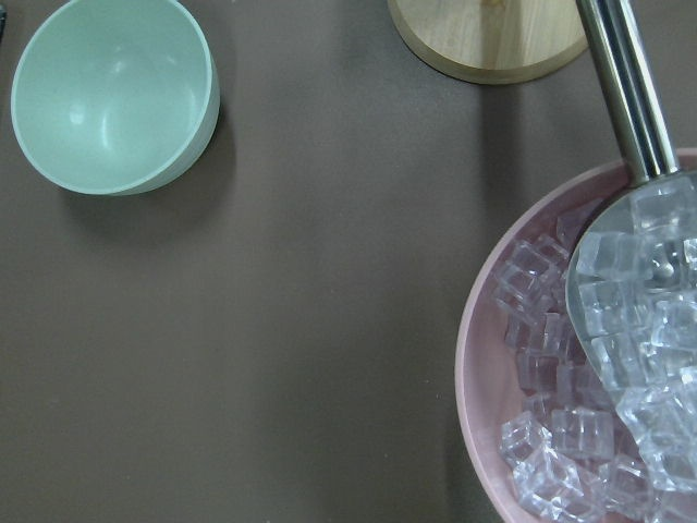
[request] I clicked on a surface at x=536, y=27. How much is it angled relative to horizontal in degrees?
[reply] 0
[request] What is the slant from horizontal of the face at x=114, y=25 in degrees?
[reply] 68
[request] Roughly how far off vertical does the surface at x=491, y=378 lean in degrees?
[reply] 24
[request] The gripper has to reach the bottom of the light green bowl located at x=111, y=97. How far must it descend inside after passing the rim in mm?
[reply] 52
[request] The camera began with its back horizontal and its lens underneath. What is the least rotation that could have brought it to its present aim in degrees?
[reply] 10
